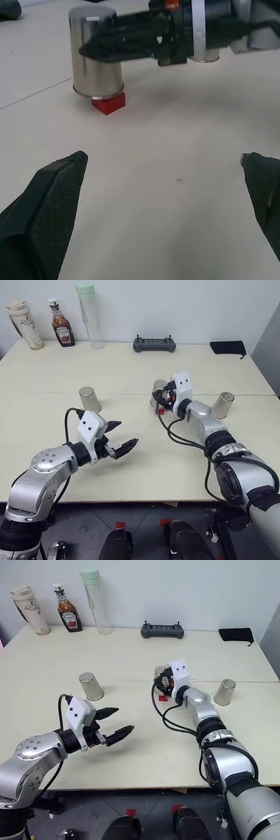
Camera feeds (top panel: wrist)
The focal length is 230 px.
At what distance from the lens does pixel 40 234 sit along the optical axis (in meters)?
0.06

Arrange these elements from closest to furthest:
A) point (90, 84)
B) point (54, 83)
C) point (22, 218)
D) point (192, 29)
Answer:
point (22, 218)
point (192, 29)
point (90, 84)
point (54, 83)

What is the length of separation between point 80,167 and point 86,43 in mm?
167

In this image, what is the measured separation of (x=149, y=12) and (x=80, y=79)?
0.340 ft

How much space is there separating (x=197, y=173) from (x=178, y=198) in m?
0.04

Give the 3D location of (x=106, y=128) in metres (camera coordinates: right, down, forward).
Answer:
(-0.038, -0.013, 0.268)

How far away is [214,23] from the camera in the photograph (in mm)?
192

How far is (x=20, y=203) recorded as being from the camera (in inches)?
2.50

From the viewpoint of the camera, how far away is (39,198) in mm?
65

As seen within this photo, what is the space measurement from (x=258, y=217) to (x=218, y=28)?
0.546ft

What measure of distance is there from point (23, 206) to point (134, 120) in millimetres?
220

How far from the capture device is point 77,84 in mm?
267

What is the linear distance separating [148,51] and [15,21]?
19.10 inches

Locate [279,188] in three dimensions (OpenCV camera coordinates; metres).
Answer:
(0.045, 0.015, 0.072)

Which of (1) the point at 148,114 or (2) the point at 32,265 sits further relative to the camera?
(1) the point at 148,114

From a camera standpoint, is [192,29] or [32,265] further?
[192,29]

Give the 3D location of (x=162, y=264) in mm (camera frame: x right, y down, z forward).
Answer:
(15, 80, 147)

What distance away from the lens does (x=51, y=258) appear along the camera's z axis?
0.07m

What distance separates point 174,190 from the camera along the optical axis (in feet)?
0.65

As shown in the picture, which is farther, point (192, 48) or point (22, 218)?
point (192, 48)

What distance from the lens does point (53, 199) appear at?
6.9 cm

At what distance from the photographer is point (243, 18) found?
18.7 centimetres

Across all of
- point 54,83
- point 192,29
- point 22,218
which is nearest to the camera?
point 22,218
